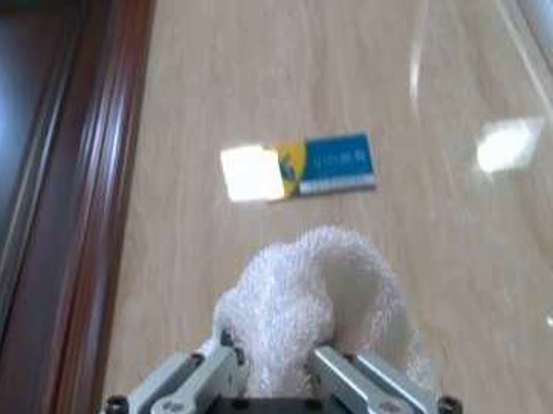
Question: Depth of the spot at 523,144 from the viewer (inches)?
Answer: Along the camera's viewing axis, the spot at 523,144 is 23.2 in out.

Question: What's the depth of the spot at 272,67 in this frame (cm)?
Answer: The depth of the spot at 272,67 is 66.7 cm.

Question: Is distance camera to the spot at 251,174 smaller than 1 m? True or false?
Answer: True

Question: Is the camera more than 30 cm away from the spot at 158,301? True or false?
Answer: True

